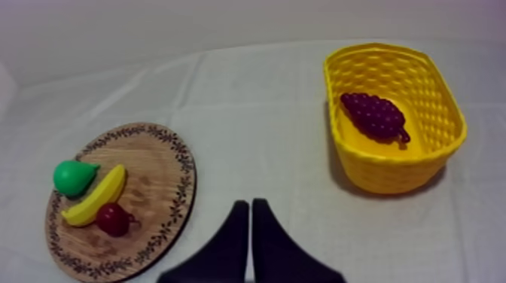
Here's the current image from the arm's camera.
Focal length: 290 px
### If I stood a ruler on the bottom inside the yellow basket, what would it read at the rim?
101 millimetres

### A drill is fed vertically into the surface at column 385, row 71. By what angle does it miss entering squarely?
80 degrees

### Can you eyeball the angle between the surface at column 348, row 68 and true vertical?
9 degrees

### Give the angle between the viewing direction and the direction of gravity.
40 degrees

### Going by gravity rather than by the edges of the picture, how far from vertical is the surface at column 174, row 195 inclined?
83 degrees

